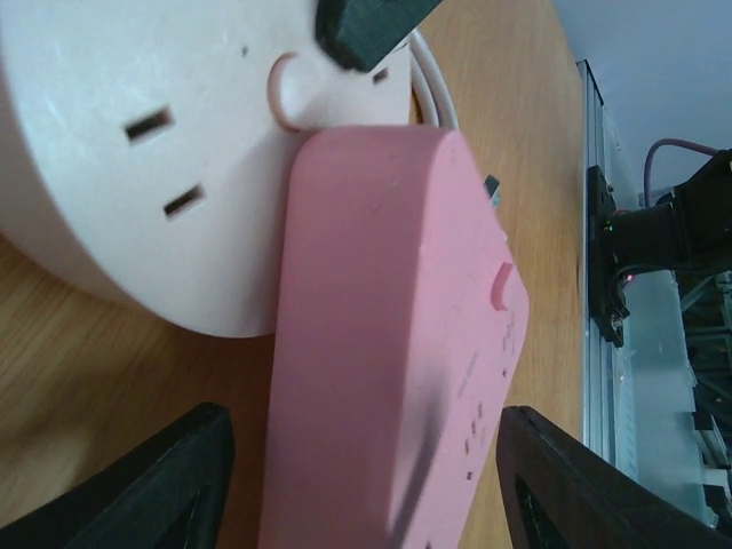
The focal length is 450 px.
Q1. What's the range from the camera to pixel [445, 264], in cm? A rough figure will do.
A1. It's 9cm away.

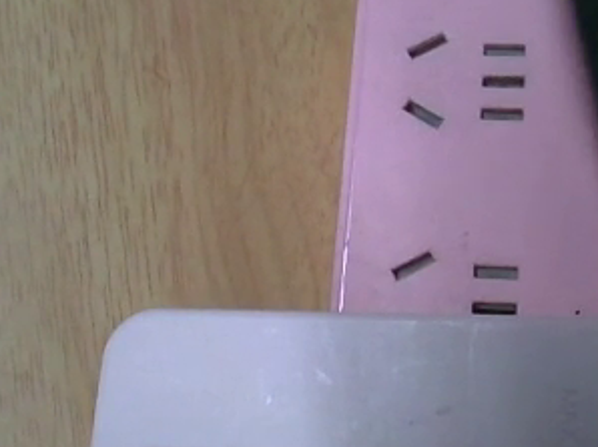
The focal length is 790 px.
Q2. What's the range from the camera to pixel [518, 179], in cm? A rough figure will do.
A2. It's 13cm away.

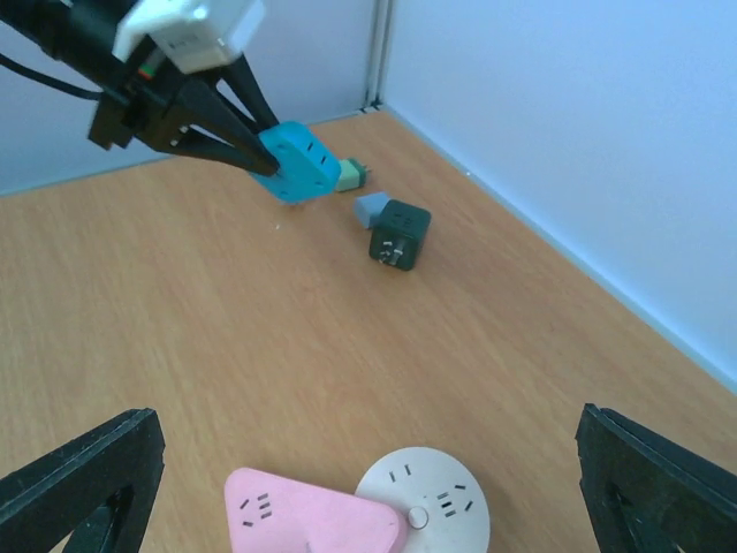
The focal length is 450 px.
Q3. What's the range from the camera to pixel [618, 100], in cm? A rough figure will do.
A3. It's 50cm away.

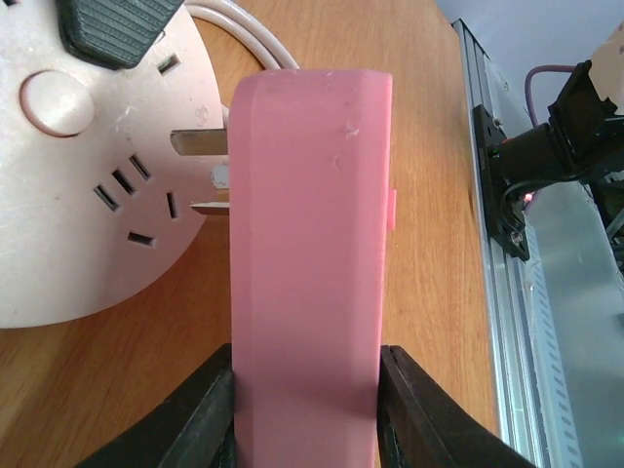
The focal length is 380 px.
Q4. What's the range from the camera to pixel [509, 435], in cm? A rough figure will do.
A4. It's 26cm away.

